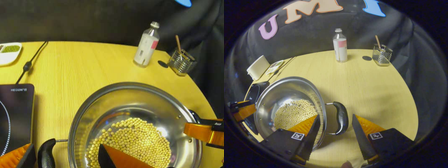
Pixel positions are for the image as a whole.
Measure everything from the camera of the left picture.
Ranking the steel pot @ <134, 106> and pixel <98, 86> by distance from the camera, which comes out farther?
Pixel <98, 86>
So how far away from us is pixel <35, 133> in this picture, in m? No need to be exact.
Around 0.20m
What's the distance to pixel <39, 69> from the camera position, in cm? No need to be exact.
Around 33cm
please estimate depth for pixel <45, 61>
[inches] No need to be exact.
Around 14in
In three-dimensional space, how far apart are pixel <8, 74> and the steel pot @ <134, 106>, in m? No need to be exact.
Around 0.33m
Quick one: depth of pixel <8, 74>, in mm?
Around 277mm
